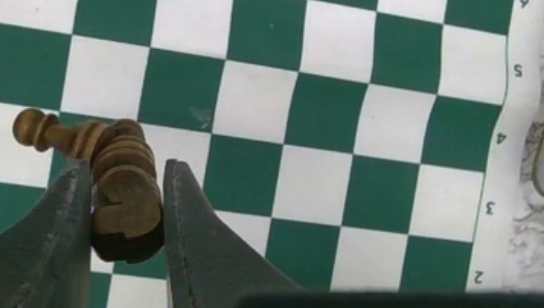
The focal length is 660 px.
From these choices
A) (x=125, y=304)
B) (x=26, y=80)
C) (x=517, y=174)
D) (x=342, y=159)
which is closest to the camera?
(x=26, y=80)

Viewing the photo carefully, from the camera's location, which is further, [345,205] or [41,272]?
[345,205]

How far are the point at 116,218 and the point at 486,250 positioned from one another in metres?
0.278

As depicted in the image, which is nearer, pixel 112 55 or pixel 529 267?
pixel 112 55

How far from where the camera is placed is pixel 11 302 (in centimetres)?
7.0

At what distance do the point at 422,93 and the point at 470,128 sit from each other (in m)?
0.033

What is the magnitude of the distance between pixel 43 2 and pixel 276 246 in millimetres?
165

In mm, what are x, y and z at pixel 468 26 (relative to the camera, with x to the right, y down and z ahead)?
(100, -66, 356)

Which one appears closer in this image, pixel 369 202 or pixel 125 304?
pixel 125 304

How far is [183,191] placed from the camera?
0.394 feet

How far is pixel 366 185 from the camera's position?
0.350 m

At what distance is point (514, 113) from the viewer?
14.48 inches

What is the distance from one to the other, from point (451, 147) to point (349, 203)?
0.062m

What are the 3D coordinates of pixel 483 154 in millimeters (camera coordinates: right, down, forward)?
(108, -1, 367)

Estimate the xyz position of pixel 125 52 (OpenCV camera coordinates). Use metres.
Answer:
(-0.069, -0.048, 0.304)

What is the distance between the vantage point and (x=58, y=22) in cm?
29.3

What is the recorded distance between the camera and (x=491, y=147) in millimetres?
368

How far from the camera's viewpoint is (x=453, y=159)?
36.2 centimetres

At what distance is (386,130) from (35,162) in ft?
0.575

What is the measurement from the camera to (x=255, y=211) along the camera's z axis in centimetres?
33.4

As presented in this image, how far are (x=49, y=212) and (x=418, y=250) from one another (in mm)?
282

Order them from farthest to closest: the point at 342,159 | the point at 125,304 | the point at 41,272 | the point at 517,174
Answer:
the point at 517,174 > the point at 342,159 > the point at 125,304 > the point at 41,272

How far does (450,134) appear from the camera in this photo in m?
0.360
